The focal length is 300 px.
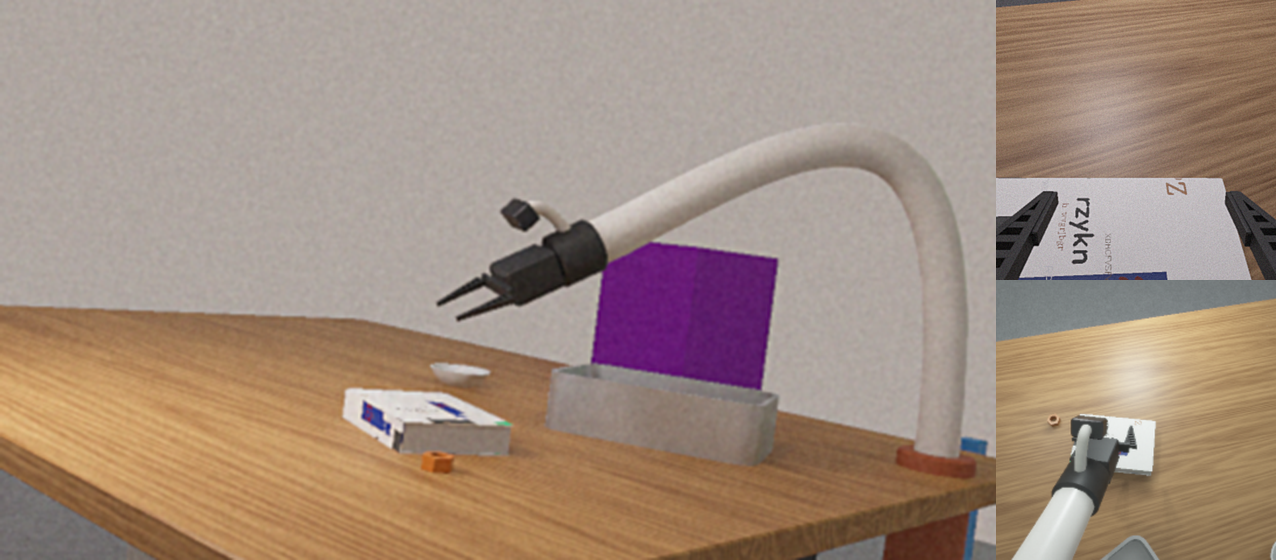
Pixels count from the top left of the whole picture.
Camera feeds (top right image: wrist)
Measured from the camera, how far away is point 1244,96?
35.6cm

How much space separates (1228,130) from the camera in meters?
0.318

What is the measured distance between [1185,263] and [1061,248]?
0.079m

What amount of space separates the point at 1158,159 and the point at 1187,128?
0.172 ft

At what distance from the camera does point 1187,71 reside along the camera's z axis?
0.375 metres

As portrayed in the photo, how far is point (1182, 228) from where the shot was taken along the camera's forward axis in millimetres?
211

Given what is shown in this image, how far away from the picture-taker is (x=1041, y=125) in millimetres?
294

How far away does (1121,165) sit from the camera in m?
0.276

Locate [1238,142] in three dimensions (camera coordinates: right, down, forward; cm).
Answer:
(10.6, 0.2, 30.9)

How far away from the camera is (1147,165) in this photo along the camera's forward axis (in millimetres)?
279

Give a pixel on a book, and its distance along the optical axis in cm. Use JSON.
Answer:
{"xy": [1128, 252], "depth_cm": 19.7}

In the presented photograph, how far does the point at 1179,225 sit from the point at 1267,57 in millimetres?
309

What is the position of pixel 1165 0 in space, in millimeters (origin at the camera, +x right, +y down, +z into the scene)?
(49, -232, 492)

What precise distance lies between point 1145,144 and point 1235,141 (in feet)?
0.310

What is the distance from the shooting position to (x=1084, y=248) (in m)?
0.196
